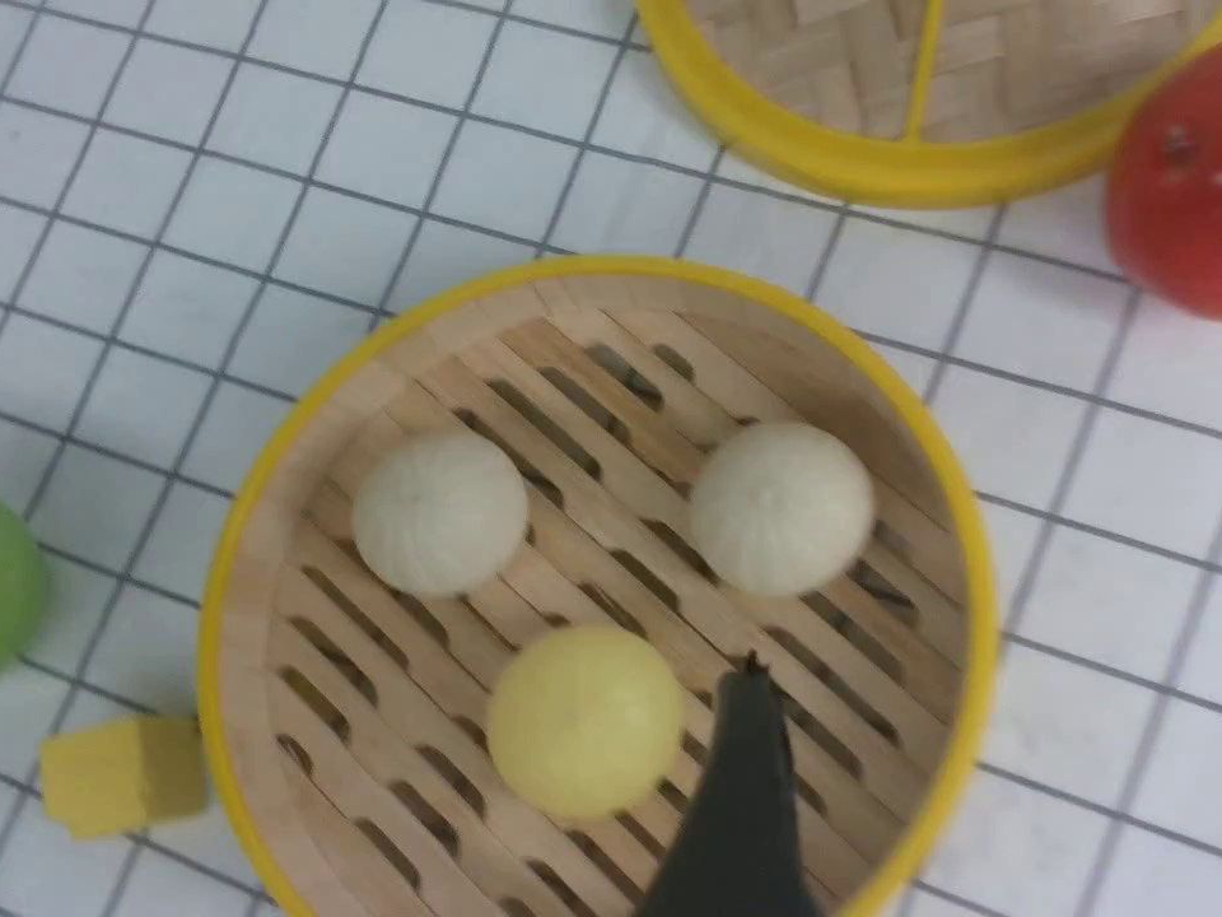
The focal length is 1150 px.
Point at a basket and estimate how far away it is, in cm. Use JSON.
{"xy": [966, 610], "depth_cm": 31.2}
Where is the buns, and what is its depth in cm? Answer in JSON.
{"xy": [442, 512], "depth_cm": 32.2}
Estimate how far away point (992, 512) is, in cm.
35.7
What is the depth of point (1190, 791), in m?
0.335
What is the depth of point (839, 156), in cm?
36.7
